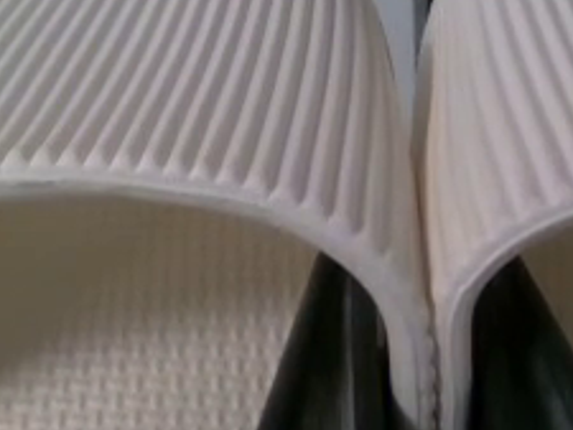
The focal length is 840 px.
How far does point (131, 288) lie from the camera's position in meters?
0.178

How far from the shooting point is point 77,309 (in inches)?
7.01

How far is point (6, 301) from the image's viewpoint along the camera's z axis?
6.76 inches

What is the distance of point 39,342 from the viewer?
0.564ft
